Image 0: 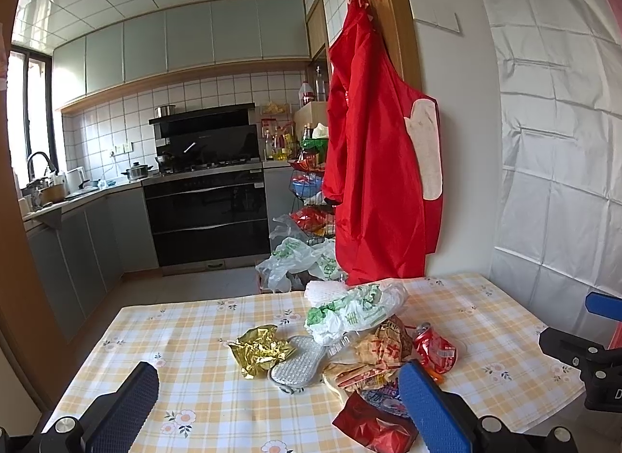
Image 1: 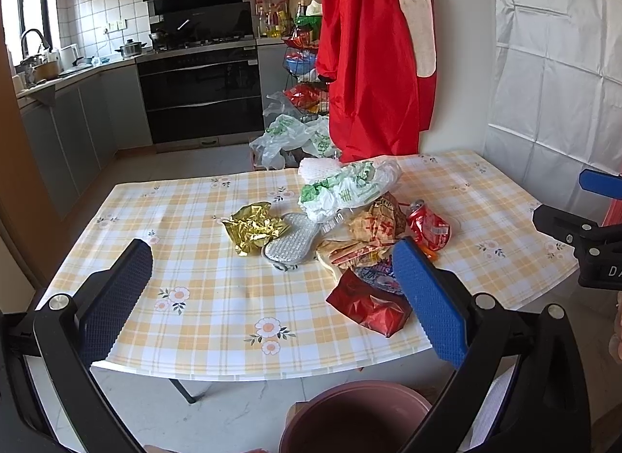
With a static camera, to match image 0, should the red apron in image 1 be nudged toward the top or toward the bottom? toward the bottom
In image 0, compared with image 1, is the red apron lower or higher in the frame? lower
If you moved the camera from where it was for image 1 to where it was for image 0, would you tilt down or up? up
